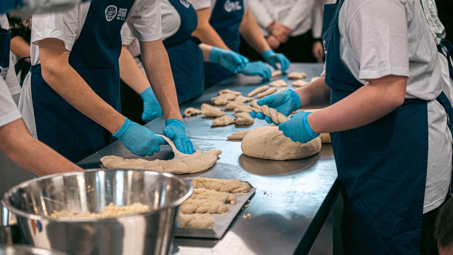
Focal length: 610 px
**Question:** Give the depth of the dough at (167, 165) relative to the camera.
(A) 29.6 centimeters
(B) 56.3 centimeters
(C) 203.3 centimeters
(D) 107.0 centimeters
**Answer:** C

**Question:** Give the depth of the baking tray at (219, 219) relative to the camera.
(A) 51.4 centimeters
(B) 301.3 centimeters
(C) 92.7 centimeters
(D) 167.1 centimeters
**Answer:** D

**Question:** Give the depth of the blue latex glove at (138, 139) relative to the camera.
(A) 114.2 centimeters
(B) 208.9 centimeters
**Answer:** B

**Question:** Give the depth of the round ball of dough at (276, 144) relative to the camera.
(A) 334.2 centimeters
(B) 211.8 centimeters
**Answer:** B

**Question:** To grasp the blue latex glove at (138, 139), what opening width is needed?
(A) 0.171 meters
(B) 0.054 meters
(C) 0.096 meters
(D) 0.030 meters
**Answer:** C

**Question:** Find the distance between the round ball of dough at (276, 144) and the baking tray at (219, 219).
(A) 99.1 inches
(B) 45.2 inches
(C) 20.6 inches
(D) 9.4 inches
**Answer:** C

